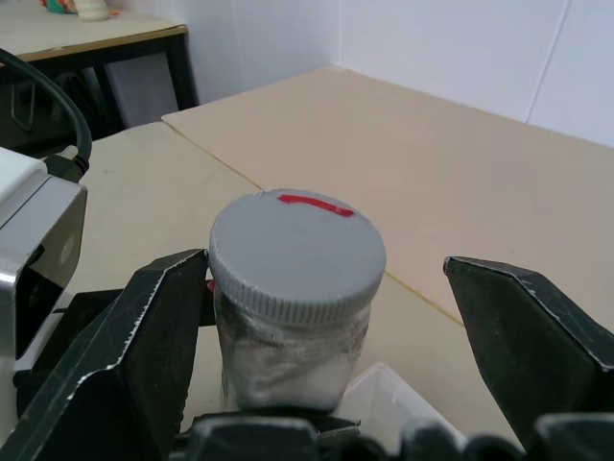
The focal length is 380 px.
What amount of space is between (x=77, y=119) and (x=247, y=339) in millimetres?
129

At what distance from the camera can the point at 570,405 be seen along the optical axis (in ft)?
0.20

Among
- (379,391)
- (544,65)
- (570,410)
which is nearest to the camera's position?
(570,410)

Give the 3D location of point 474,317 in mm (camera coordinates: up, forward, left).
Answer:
(-20, 88, -40)

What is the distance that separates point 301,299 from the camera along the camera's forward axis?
2.98 inches

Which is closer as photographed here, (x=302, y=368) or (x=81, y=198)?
(x=302, y=368)

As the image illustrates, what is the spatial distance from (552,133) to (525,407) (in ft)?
1.96

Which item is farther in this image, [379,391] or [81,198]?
[379,391]

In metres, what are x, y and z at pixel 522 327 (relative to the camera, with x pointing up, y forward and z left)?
(-0.019, 0.071, -0.042)

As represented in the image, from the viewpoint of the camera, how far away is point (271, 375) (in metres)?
0.09

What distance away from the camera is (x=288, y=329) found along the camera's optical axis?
0.261 feet

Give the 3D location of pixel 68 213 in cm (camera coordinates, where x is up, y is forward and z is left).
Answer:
(0.5, 11.2, 7.0)

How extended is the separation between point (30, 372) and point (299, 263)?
97mm

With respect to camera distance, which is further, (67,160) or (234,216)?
(67,160)

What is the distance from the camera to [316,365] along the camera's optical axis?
0.09 meters

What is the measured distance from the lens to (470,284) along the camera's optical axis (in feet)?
0.29

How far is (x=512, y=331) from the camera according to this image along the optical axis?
0.244 feet

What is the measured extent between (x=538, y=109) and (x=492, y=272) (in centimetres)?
60.9

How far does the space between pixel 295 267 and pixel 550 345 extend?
49mm

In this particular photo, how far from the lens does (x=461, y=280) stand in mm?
93

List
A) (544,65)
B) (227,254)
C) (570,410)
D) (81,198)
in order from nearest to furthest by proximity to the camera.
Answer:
(570,410) < (227,254) < (81,198) < (544,65)

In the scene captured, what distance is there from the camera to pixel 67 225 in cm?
11.4
